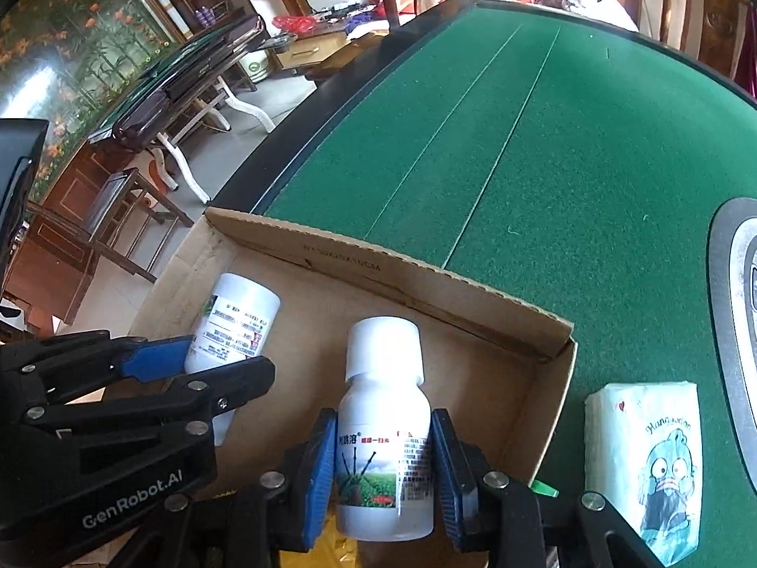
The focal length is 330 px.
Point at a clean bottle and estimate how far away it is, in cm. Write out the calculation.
Pixel: (385, 451)
Endpoints: (336, 429), (430, 429)
Size in the image = 430 − 336 = 94 px
Physical size ≈ 3.2 cm
Distance from the camera = focal length × physical size ÷ size in the image = 330 × 3.2 ÷ 94 = 11.2 cm
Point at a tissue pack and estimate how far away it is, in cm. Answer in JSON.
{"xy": [649, 462], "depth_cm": 8.6}
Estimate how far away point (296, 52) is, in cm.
163.3
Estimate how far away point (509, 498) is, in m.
0.070
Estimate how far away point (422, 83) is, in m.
0.238
